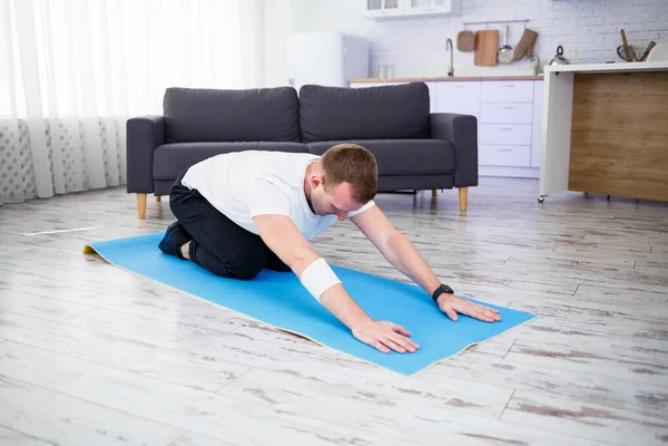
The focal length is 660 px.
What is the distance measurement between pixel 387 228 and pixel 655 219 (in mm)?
2263

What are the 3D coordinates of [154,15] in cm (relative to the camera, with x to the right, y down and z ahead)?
(-146, -169, 536)

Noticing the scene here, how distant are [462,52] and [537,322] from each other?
15.6 ft

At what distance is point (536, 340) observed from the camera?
1.81m

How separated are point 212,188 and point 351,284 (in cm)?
59

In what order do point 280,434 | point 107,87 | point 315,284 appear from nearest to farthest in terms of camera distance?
1. point 280,434
2. point 315,284
3. point 107,87

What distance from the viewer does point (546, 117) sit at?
13.7 ft

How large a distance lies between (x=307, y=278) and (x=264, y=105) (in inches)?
107

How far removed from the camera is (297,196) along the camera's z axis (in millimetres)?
1911

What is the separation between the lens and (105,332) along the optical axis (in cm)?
188

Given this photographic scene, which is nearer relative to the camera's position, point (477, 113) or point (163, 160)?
point (163, 160)

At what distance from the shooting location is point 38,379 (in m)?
1.56

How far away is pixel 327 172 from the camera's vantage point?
5.72 ft

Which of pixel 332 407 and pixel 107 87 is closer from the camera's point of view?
pixel 332 407

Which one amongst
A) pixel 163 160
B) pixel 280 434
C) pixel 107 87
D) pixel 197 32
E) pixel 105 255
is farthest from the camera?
pixel 197 32

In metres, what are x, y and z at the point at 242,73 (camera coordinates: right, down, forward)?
(-0.89, -1.45, 6.40)

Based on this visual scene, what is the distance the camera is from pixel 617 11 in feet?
18.3

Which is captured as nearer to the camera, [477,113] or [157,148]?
[157,148]

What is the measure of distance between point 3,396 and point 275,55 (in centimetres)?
604

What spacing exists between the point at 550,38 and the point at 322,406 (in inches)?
209

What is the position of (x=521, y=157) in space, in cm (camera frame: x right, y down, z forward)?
(161, -56, 564)

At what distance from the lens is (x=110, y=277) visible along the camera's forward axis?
2486 mm

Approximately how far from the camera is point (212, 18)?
6047mm
